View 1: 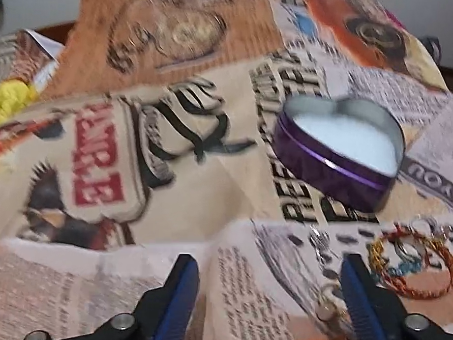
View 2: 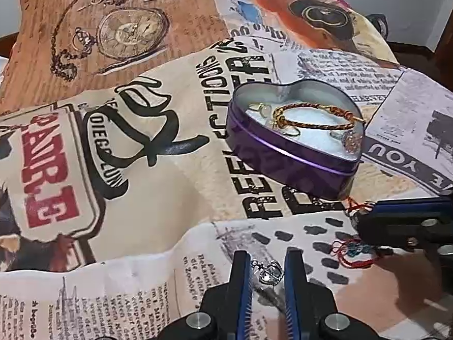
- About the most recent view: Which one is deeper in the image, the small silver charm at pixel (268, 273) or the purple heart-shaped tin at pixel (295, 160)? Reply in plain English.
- I'd go with the purple heart-shaped tin.
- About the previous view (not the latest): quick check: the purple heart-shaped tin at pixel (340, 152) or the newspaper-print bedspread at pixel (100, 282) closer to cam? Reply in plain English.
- The newspaper-print bedspread, by the look of it.
